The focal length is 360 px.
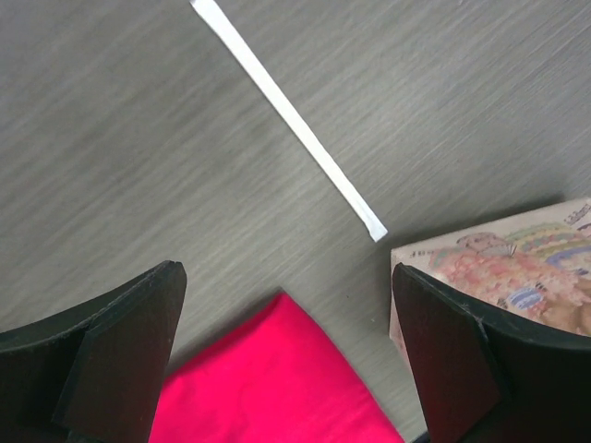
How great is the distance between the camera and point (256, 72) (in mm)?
274

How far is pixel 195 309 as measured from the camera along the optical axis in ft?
1.059

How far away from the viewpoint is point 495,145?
0.333 metres

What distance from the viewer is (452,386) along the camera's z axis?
9.6 cm

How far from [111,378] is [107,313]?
0.053 feet

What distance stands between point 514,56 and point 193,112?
0.277m

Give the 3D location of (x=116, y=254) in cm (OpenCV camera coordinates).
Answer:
(-14.7, 2.5, 29.5)

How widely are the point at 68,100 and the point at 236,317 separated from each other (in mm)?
219

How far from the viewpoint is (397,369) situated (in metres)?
0.389

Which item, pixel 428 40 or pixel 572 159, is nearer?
pixel 428 40

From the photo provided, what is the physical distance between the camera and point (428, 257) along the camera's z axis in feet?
1.072

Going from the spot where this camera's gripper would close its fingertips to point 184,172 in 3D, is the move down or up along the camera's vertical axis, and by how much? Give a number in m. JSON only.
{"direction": "up", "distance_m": 0.059}

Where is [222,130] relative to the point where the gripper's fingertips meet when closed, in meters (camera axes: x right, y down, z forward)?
(-0.055, -0.091, 0.133)

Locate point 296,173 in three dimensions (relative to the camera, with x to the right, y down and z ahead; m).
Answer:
(0.000, -0.041, 0.304)

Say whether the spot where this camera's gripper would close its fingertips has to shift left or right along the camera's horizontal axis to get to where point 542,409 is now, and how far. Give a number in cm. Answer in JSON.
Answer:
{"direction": "right", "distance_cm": 4.7}

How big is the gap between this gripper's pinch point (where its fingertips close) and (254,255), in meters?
0.172

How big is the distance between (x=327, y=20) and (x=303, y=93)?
0.056 metres

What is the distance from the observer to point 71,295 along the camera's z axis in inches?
11.72

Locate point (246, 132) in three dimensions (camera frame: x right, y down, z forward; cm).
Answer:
(-4.0, -7.2, 28.6)

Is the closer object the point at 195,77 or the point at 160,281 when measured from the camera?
the point at 160,281

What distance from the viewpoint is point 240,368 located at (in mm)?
319

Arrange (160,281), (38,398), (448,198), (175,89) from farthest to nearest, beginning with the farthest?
(448,198) > (175,89) > (160,281) > (38,398)

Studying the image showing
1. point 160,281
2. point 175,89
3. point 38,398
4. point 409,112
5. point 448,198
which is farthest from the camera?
point 448,198

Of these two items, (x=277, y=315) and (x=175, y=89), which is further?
(x=277, y=315)

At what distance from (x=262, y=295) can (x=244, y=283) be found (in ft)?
0.069

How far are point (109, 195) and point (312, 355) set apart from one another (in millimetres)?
222

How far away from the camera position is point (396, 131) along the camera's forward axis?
1.017 feet
